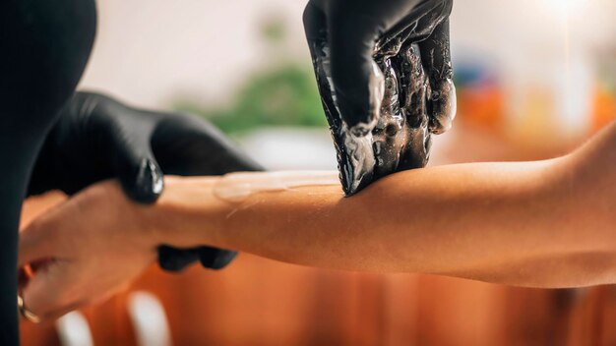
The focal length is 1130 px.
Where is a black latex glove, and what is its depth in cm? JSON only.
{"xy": [135, 157], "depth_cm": 85.3}
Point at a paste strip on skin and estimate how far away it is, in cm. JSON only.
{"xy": [270, 183], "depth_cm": 77.7}
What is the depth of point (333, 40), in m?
0.651
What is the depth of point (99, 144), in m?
0.898
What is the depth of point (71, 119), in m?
0.907
